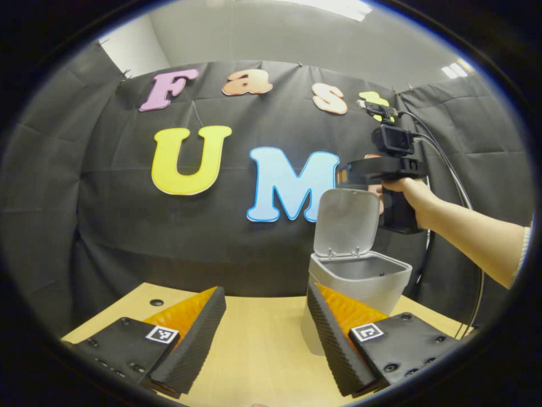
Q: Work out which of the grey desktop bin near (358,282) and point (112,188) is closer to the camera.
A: grey desktop bin near (358,282)
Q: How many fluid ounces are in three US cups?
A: Three US cups equal 24 US fluid ounces.
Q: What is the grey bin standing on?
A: The grey bin is standing on the light wooden table.
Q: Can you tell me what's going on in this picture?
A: A wide-angle view shows a gripper's two jaws over a light wooden table with an open grey bin, while a person's arm holds a black device in front of a dark backdrop decorated with colourful letters.
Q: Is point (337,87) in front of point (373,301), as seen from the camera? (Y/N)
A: N
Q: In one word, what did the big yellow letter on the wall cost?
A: Unknown
